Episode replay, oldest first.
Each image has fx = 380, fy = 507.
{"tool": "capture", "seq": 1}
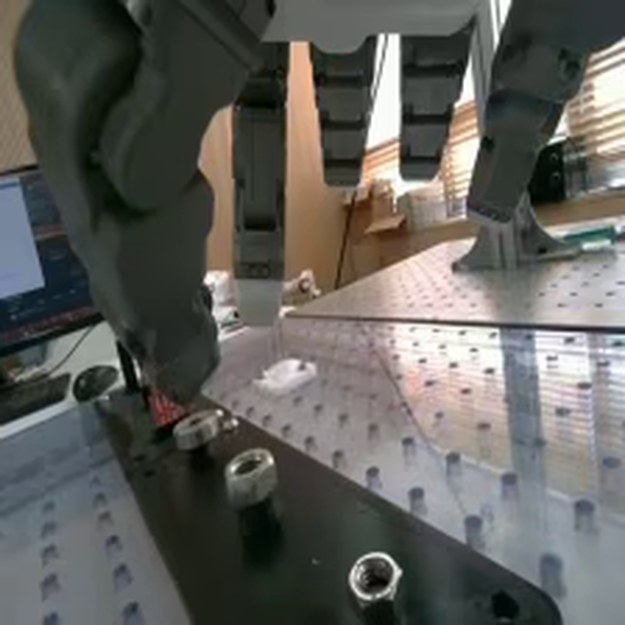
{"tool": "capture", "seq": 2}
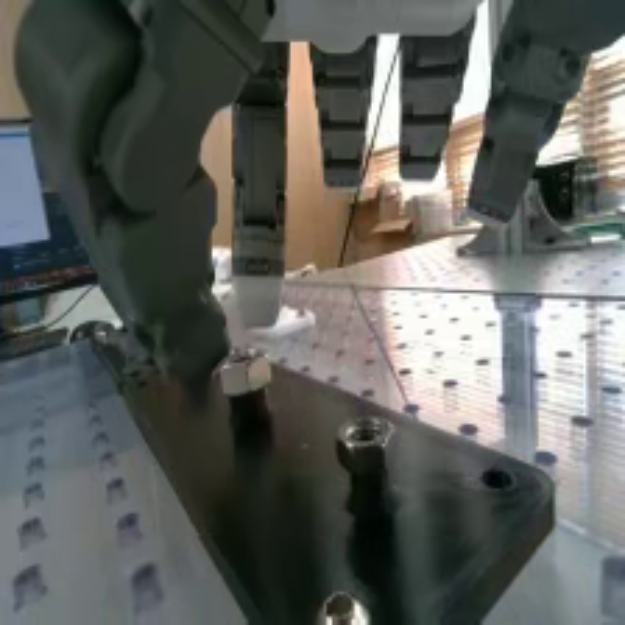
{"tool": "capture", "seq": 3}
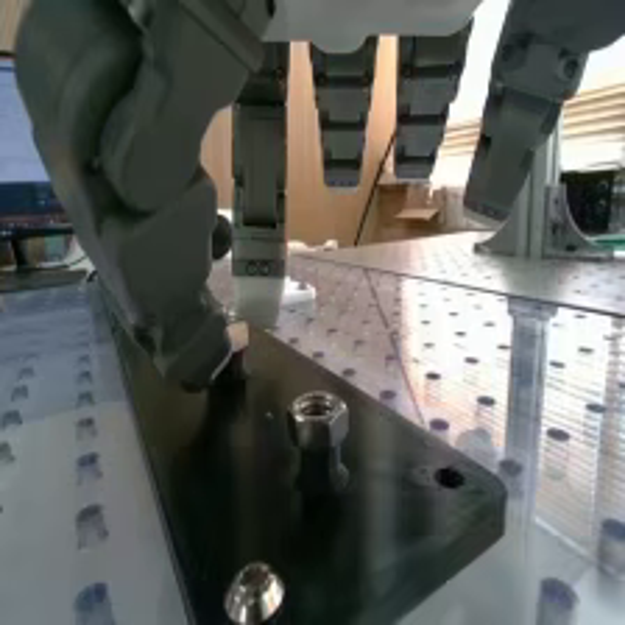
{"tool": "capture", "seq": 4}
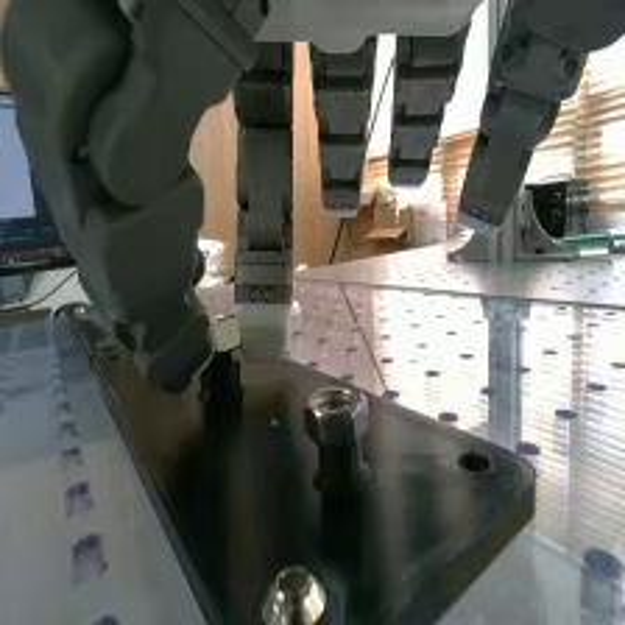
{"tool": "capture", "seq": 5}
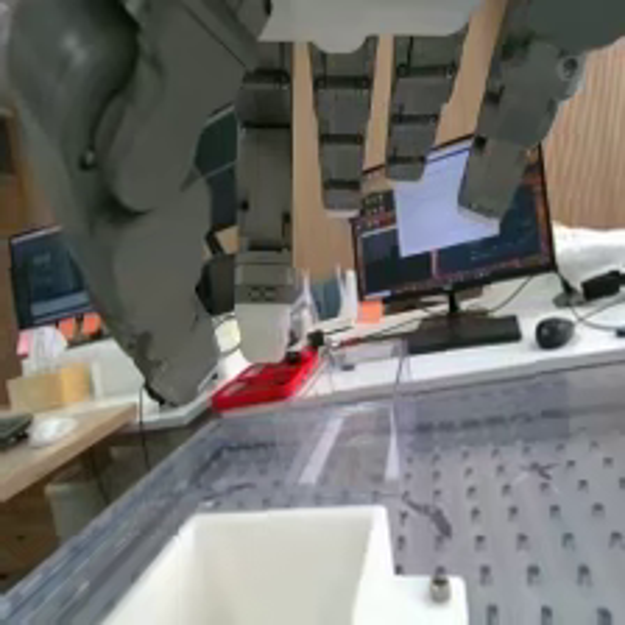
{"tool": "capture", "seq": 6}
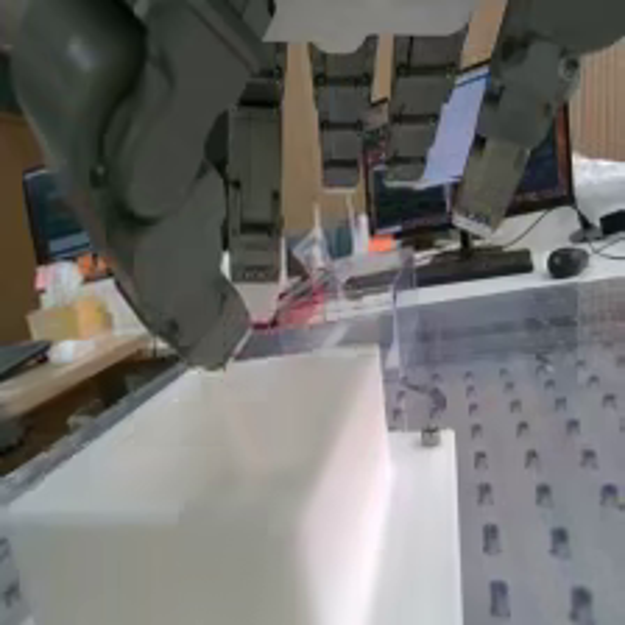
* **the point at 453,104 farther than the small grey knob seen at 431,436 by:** 842 millimetres.
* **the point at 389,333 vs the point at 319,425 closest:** The point at 319,425.
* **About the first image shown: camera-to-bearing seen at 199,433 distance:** 196 millimetres.
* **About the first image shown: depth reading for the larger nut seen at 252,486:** 139 millimetres.
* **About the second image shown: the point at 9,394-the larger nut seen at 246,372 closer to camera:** The larger nut seen at 246,372.
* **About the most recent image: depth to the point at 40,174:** 1577 millimetres.
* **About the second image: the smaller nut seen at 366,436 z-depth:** 90 millimetres.
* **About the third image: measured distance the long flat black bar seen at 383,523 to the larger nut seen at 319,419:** 20 millimetres.
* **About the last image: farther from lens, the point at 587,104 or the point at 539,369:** The point at 587,104.
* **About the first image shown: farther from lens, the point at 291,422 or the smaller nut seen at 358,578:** The point at 291,422.
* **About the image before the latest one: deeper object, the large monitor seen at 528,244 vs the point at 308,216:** The point at 308,216.
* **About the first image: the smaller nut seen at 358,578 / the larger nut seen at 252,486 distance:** 56 millimetres.
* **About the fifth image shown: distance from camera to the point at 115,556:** 323 millimetres.
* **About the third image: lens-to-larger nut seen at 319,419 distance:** 83 millimetres.
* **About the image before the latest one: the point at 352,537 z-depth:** 178 millimetres.
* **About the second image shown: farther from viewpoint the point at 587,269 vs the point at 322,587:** The point at 587,269.
